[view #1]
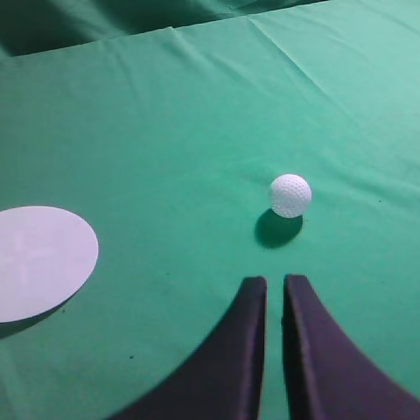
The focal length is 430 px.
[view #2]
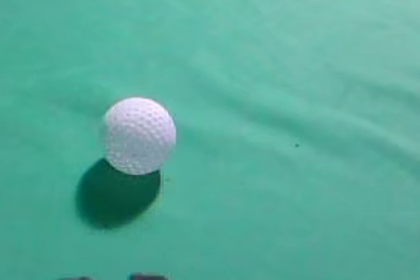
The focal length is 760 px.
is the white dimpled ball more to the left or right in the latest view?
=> left
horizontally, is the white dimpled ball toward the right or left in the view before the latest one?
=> right
